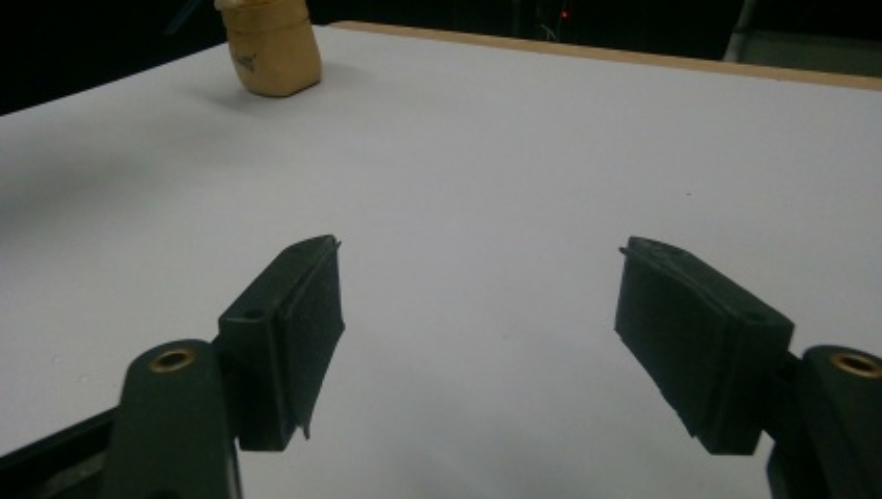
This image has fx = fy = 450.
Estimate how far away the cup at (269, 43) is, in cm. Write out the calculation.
Physical size ≈ 7.4 cm
Edges: (232, 53), (312, 32)
Size in pixels = √((312 - 232)² + (53 - 32)²) = 83 px
Depth = focal length × physical size / size in pixels = 450 × 7.4 / 83 = 40.1 cm
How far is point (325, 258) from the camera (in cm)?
9.2
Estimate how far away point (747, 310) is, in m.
0.07
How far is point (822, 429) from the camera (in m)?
0.06
